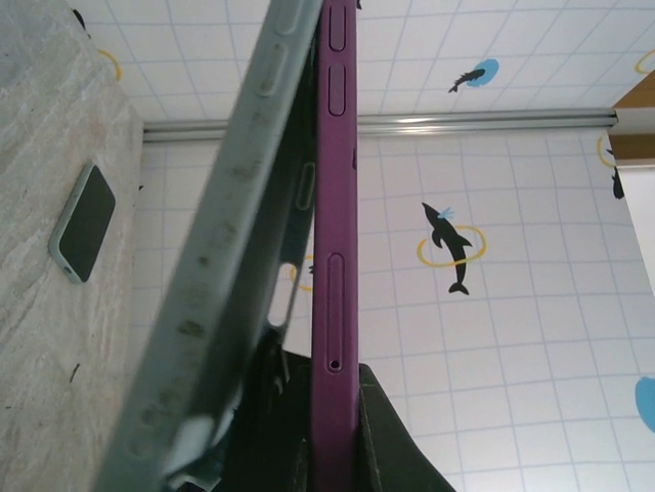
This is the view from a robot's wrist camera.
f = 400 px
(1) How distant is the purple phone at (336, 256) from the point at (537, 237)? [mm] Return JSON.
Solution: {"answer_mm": 809}
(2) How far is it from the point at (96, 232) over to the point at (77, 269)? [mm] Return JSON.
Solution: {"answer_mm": 63}
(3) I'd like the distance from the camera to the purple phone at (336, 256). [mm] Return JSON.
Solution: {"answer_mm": 80}
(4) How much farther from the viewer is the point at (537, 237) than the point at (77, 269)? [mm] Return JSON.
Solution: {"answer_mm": 318}
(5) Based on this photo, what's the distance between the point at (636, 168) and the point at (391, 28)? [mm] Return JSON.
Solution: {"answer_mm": 1076}
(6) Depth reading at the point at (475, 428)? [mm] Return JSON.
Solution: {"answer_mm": 672}
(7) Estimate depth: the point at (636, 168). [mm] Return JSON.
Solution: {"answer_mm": 1231}
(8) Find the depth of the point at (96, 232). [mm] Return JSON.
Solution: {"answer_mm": 504}
